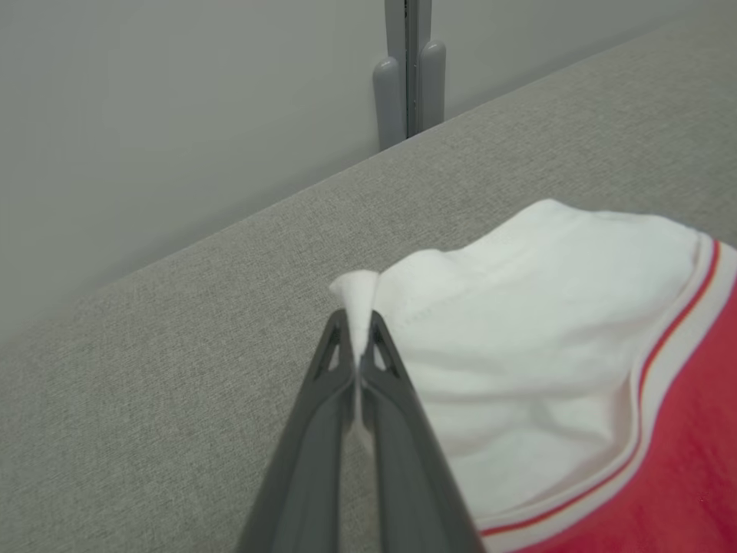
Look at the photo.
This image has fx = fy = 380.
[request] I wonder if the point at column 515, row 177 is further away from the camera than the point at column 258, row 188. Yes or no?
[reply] no
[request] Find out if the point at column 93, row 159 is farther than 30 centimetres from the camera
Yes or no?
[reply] yes
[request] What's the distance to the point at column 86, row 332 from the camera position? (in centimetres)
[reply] 20.8 centimetres
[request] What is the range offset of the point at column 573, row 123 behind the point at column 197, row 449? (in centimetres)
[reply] 9.0 centimetres
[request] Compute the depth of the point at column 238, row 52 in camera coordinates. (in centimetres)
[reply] 41.3 centimetres
